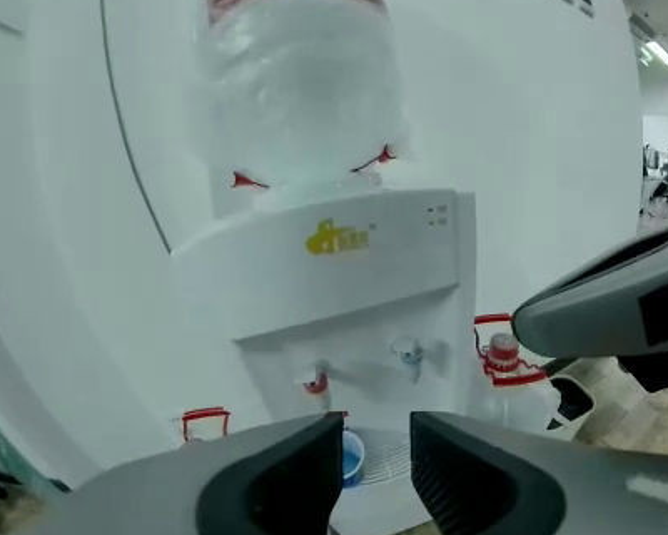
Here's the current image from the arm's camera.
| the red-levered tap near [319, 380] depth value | 9.7 inches. |
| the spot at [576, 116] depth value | 19.2 inches. |
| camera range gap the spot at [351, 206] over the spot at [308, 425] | 5.3 inches. |
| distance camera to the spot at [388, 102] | 10.8 inches. |
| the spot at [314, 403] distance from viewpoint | 10.1 inches. |
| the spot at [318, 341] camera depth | 11.3 inches. |
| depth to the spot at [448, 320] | 11.2 inches. |
